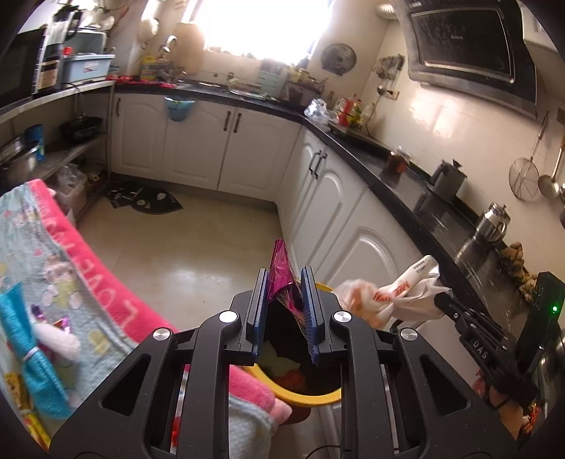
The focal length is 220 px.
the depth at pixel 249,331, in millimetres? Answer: 73 millimetres
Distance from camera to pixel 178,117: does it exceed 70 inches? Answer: no
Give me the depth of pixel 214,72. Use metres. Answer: 1.374 metres
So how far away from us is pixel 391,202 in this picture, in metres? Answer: 0.443 metres
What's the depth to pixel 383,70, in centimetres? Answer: 128.3 centimetres
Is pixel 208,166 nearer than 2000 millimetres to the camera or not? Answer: yes
